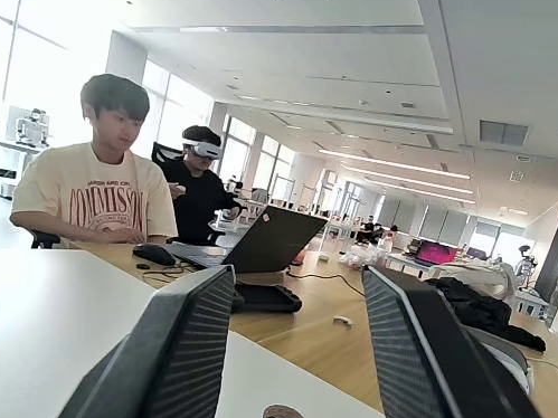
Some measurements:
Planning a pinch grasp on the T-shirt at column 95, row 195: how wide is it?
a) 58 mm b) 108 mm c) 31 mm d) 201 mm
d
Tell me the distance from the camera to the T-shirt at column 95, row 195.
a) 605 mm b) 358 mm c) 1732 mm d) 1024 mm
d
